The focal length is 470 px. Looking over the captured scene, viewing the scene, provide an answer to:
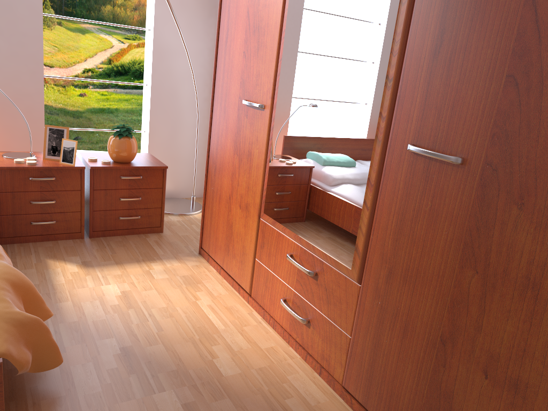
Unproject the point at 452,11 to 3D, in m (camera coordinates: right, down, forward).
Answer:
(0.45, -0.49, 1.20)

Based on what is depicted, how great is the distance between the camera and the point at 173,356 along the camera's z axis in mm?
1769

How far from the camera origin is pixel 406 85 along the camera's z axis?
1.34 metres

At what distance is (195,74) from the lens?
348cm

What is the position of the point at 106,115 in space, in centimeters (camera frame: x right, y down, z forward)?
(-179, -96, 507)

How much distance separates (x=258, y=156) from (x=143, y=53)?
3456mm

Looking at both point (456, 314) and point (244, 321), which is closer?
point (456, 314)

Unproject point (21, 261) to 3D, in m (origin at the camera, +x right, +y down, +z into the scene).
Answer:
(-1.25, 0.28, 2.36)

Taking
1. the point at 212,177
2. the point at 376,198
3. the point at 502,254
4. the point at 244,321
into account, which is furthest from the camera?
the point at 212,177

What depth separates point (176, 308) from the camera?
2.10m

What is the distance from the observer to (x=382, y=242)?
1443 mm

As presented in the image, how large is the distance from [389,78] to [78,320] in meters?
1.50

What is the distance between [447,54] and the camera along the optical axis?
3.99 feet

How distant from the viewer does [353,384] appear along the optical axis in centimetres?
159

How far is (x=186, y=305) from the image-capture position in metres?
2.13

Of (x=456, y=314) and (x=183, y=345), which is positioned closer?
(x=456, y=314)

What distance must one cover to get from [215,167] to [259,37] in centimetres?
73

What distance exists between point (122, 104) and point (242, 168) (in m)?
3.34

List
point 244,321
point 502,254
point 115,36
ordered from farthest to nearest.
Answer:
point 115,36 → point 244,321 → point 502,254

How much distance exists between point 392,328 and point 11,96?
270 cm

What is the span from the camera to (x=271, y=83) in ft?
6.42

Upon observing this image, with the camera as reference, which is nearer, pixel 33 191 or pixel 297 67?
pixel 297 67

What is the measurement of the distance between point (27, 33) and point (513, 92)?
112 inches
